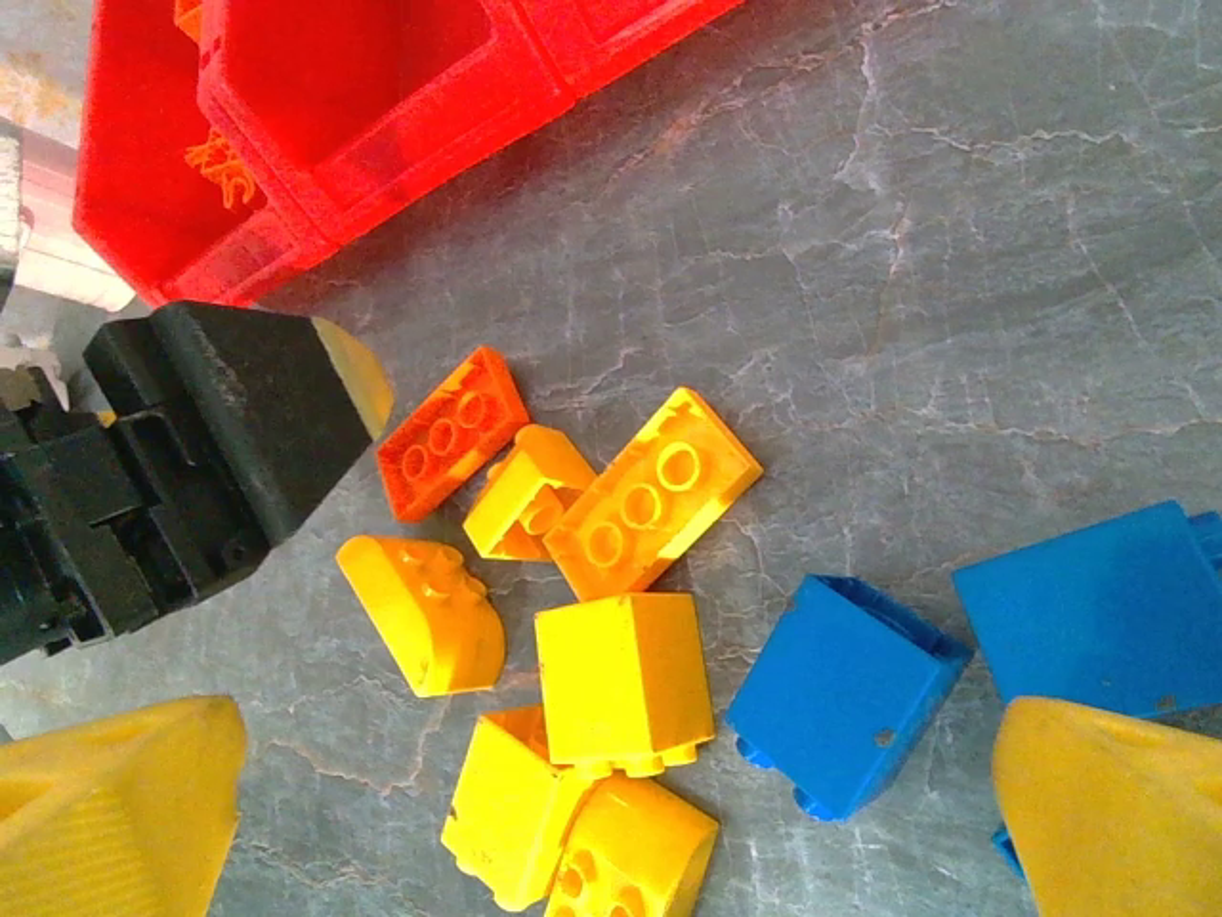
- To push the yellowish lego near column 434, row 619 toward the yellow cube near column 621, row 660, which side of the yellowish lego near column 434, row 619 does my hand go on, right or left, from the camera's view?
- Left
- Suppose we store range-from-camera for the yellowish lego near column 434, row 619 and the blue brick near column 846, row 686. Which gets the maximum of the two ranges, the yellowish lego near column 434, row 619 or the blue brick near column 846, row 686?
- The yellowish lego
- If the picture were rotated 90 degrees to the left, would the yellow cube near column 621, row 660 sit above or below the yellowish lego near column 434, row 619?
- Above
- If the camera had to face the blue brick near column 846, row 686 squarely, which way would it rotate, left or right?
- Right
